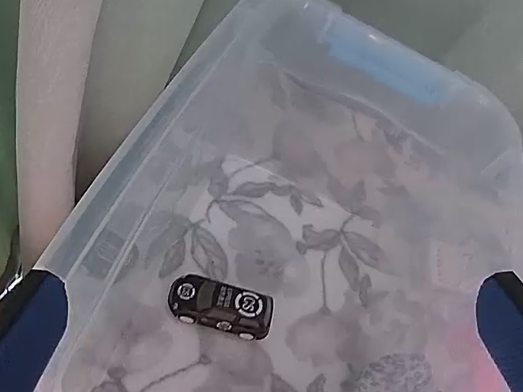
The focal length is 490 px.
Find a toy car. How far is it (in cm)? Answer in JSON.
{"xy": [222, 306], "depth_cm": 30.4}
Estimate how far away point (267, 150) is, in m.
0.417
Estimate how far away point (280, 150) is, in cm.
41.1
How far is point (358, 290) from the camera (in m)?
0.369
